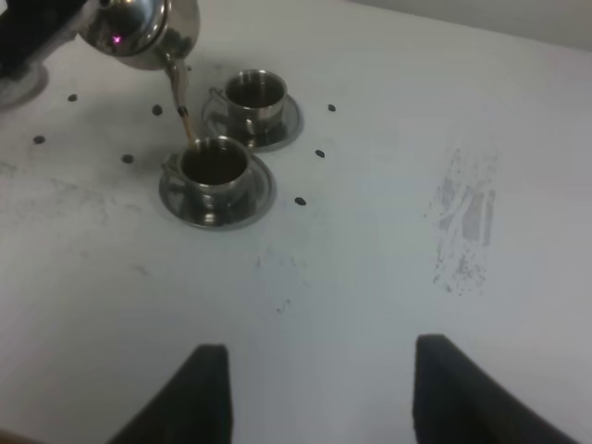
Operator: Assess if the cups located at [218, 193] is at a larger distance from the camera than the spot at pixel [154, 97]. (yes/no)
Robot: no
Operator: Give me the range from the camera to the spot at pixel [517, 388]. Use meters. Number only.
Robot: 0.377
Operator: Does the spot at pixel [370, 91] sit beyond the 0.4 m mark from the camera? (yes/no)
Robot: yes
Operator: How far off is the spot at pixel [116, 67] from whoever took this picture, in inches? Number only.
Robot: 23.1
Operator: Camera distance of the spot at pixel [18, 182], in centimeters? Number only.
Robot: 47.0
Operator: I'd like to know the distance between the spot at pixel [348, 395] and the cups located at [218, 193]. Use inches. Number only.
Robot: 7.1
